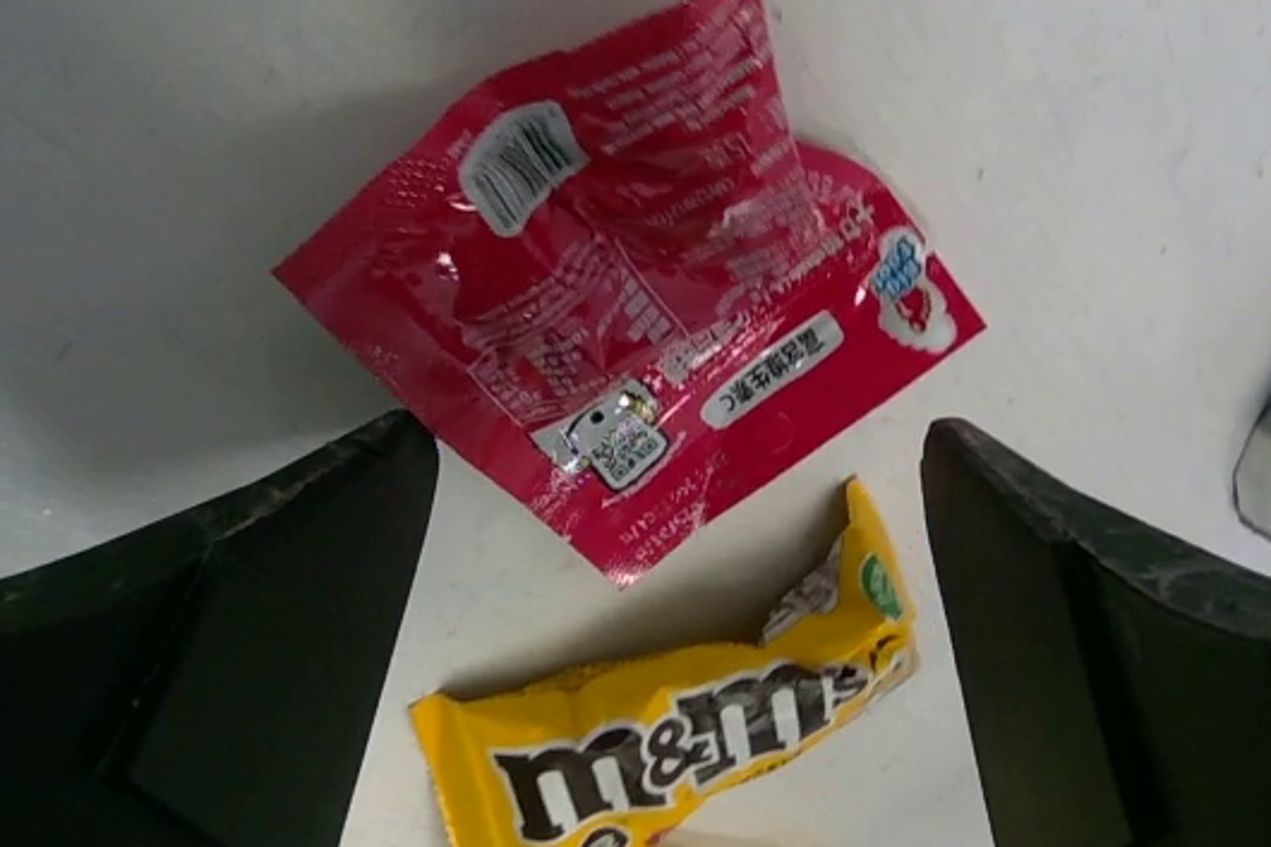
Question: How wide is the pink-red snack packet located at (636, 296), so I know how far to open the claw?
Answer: 7.9 cm.

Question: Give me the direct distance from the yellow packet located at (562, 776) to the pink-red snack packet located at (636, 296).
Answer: 10.6 cm.

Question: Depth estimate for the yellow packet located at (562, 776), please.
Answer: 18.9 cm.

